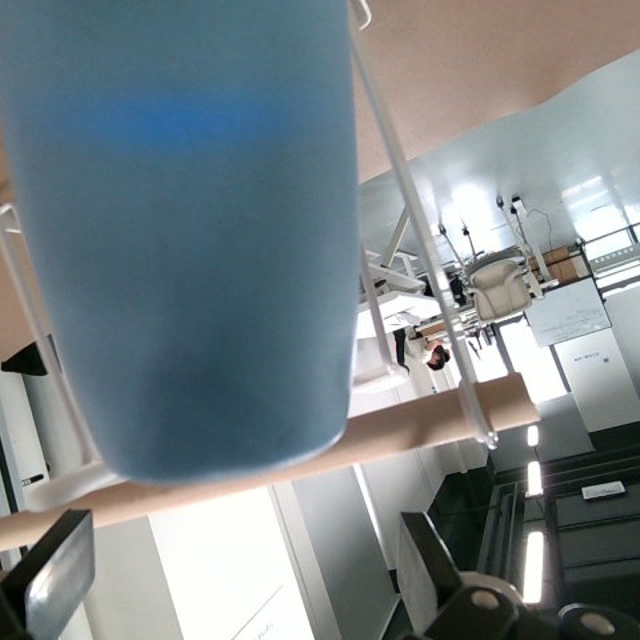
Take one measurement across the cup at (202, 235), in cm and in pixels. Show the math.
True span ≈ 6.7 cm
Endpoints: (29, 243), (358, 228)
Apparent span = sqrt((358 - 29)^2 + (243 - 228)^2) = 329 px
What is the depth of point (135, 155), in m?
0.088
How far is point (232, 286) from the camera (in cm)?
9.4
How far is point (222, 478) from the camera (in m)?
0.100
